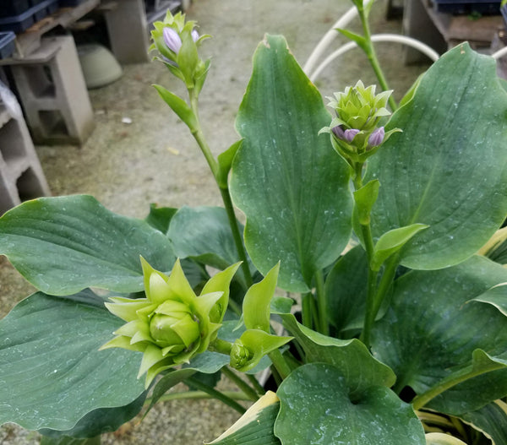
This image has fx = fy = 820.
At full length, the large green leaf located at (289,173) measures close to 230 mm.
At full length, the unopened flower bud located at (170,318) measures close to 111 mm.
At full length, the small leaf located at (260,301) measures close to 51 mm.
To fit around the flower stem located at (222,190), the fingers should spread 6 mm.
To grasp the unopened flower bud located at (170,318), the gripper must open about 76 mm.
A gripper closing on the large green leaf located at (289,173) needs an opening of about 103 mm.
